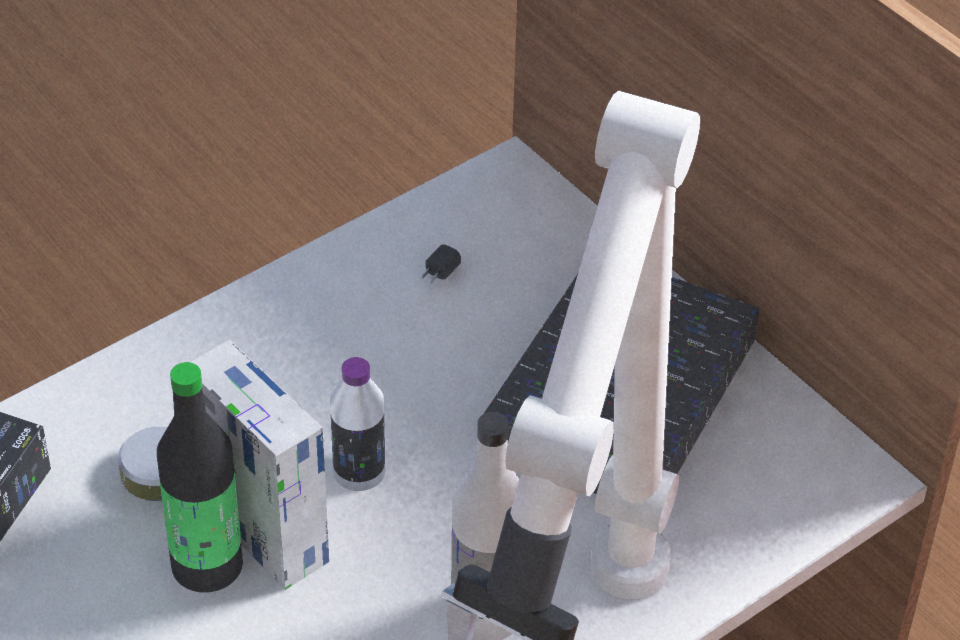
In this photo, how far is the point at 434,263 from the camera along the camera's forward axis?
8.958 ft

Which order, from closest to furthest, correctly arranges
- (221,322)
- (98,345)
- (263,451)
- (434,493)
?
(263,451)
(434,493)
(221,322)
(98,345)

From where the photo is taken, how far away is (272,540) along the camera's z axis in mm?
2383

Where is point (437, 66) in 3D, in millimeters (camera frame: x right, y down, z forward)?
(-77, -461, 4187)

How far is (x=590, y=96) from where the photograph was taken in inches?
108.08

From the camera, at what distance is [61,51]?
419.9 cm

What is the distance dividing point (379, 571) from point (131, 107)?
184.7 cm

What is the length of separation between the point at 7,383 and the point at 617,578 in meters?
1.53

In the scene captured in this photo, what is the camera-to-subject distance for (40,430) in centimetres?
247.7

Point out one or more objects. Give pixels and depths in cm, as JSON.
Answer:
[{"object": "box", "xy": [270, 464], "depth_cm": 228.7}]

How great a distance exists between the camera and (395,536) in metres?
2.48

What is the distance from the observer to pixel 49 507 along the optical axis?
8.189 feet

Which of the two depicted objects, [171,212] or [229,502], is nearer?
[229,502]

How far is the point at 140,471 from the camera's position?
2488mm

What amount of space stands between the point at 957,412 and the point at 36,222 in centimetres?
193.4

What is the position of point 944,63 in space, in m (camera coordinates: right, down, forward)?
(0.445, -0.245, 2.202)

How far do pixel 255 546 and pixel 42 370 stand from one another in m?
1.32

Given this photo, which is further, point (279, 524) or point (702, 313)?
point (702, 313)
